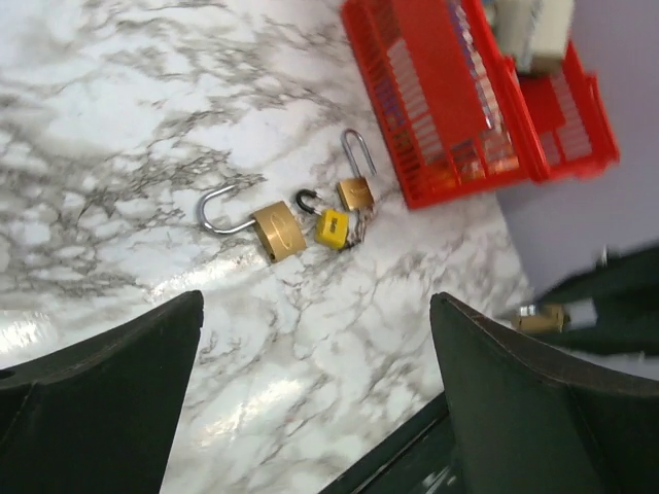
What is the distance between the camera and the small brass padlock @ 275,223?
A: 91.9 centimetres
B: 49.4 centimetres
B

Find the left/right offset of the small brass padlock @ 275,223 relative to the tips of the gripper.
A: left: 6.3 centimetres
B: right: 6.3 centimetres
A

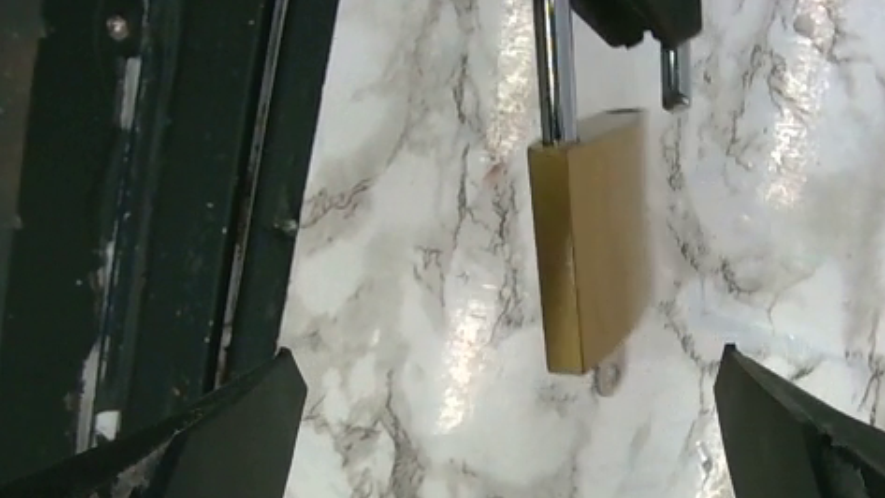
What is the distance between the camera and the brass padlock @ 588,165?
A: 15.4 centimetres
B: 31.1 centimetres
A

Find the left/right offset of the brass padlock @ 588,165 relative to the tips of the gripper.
right: 1.7 centimetres

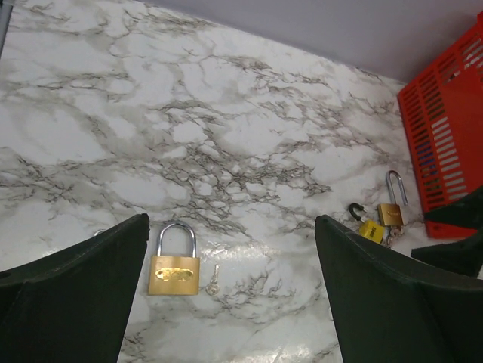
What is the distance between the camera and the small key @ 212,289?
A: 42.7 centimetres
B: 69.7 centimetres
A

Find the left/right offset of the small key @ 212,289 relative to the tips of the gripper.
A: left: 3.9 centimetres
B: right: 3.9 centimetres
A

